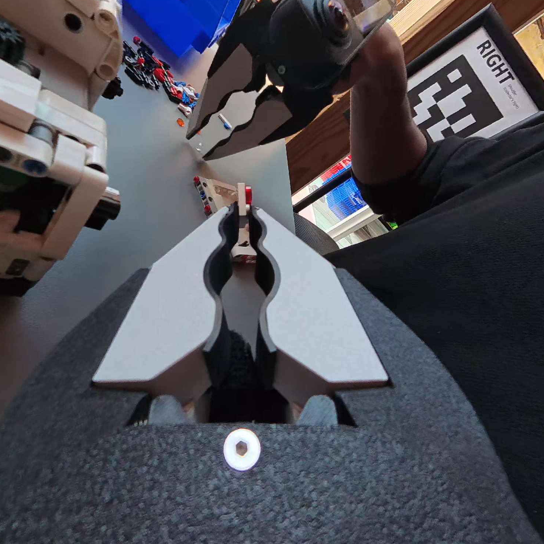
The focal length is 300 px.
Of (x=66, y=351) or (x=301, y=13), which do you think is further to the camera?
(x=301, y=13)

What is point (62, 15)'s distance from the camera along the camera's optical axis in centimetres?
8.7

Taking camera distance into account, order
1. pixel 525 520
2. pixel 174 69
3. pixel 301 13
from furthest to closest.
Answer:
pixel 174 69 > pixel 301 13 > pixel 525 520

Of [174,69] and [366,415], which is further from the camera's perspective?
[174,69]

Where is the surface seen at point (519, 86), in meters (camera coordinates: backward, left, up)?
(-0.557, -0.450, 0.346)

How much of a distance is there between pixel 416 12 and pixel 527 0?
212 mm

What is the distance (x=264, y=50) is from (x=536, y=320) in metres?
0.277

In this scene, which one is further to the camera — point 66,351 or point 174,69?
point 174,69

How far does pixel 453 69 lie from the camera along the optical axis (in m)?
0.595

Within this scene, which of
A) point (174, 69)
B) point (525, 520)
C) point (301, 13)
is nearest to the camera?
point (525, 520)

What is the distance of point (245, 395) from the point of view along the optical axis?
0.567ft

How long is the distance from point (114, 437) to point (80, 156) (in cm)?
7.9

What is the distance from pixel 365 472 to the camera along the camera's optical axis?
2.06 inches

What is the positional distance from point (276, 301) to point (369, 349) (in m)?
0.026

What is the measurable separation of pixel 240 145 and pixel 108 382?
249mm

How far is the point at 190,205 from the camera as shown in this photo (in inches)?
9.54

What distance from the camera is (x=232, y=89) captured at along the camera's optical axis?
235 millimetres

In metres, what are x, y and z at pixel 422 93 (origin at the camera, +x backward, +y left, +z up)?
(-0.628, -0.315, 0.385)

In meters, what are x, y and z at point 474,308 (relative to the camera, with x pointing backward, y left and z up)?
(-0.257, -0.159, -0.026)

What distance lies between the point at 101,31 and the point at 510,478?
1.000 ft

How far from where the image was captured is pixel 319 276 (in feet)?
0.315

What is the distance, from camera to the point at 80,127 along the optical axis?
8.9cm

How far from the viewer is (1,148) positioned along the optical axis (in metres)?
0.070
